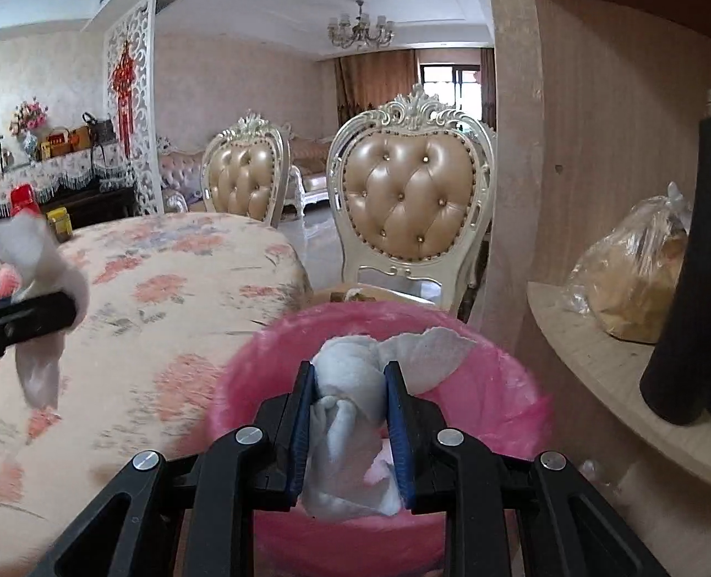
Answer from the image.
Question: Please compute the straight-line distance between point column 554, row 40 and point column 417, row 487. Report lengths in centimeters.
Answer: 40.4 centimeters

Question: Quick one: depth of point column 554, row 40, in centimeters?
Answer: 23.9 centimeters

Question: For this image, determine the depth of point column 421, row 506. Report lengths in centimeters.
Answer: 6.4 centimeters

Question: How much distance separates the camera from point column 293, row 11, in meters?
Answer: 3.004 meters

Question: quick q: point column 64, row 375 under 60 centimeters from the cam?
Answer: yes

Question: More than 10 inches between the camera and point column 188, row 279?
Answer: yes

